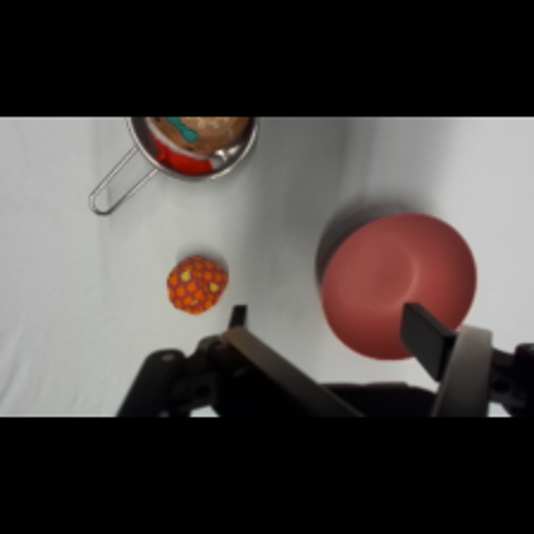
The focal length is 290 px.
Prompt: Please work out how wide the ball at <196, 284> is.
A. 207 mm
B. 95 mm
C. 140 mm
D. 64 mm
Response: D

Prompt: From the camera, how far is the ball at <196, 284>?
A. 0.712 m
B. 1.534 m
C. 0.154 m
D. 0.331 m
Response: D

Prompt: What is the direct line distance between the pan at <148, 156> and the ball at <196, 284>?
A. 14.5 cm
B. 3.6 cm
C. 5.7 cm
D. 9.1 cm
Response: A

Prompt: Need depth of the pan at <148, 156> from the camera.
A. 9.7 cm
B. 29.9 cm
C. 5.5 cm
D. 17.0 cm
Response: B

